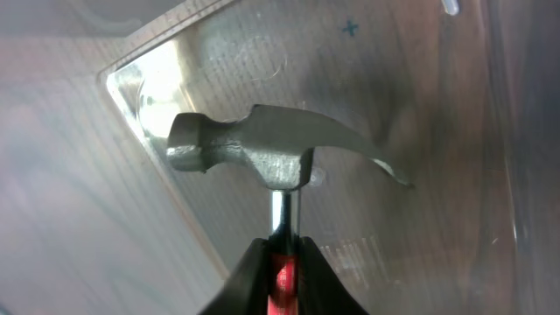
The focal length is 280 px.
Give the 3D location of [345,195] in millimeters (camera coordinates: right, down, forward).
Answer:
(34, 20, 144)

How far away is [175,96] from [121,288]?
16.9 cm

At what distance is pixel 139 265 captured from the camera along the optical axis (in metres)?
0.20

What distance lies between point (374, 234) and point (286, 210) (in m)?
0.09

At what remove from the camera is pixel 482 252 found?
14.4 centimetres

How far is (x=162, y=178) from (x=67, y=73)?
70 mm

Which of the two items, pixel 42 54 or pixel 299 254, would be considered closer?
pixel 299 254

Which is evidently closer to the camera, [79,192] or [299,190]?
[299,190]

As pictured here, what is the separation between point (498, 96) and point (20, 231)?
305mm

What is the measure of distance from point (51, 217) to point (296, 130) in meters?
0.21

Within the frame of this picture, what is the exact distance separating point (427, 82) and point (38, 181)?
9.05 inches

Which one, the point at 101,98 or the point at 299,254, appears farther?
the point at 101,98

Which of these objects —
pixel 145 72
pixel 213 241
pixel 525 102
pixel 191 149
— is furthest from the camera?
pixel 213 241

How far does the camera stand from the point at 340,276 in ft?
0.56

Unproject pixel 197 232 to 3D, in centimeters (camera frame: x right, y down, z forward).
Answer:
(-4.9, 4.7, 17.5)

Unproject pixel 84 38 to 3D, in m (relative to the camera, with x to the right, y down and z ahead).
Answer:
(-0.090, -0.055, 0.132)

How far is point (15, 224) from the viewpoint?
0.675ft

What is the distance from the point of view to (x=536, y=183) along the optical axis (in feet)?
0.41

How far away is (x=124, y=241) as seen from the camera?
0.19 m

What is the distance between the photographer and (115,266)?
206 mm

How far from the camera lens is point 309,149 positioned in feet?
0.25

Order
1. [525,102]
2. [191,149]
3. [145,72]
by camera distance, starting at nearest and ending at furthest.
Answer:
[191,149] < [525,102] < [145,72]

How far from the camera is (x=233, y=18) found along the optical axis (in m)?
0.12
